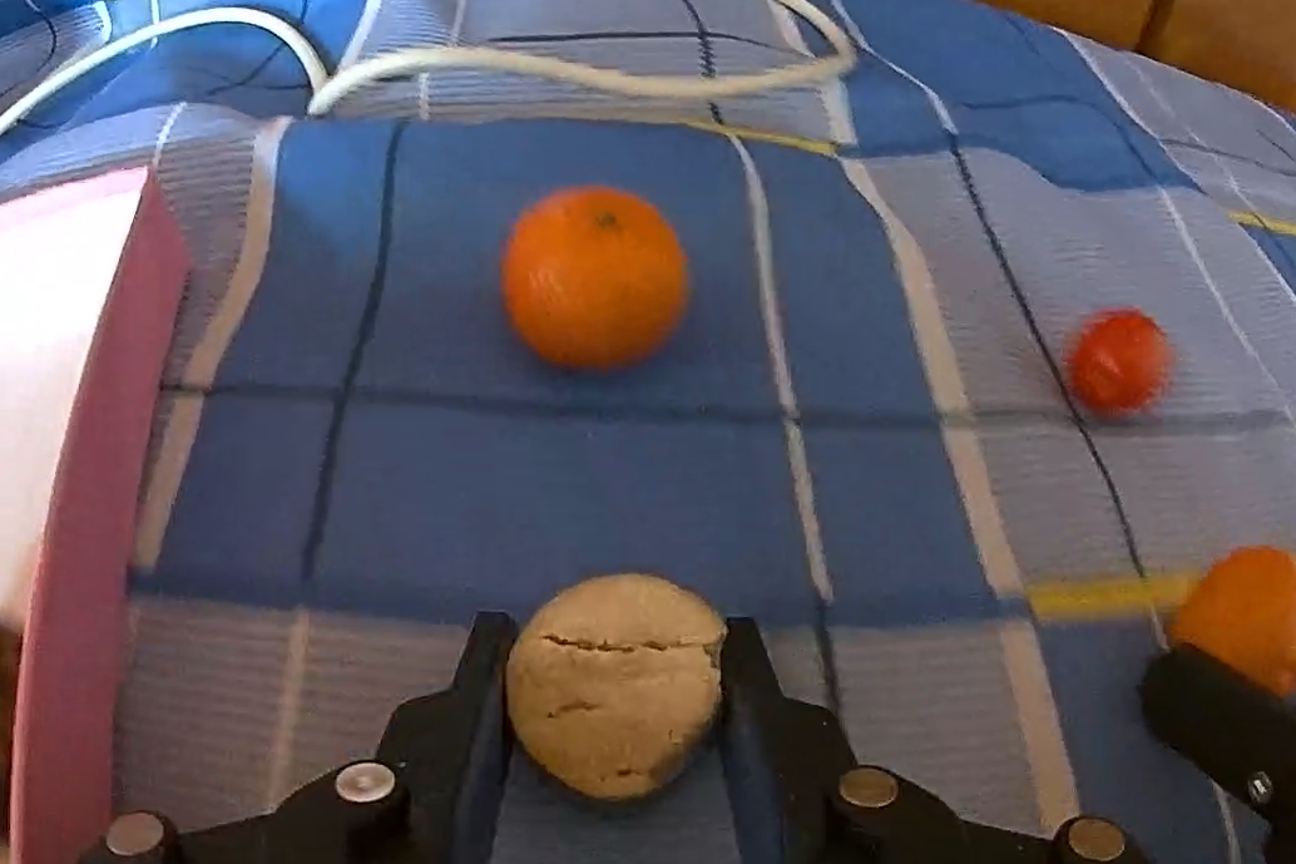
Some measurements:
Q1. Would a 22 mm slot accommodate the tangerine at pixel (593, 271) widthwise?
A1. no

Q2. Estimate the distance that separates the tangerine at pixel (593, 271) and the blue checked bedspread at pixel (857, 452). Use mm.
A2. 66 mm

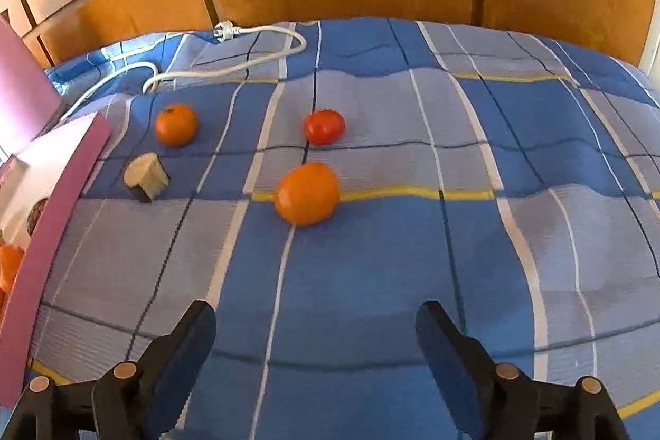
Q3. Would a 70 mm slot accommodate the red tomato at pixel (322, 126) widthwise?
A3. yes

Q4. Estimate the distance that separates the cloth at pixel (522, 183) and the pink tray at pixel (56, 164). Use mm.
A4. 452 mm

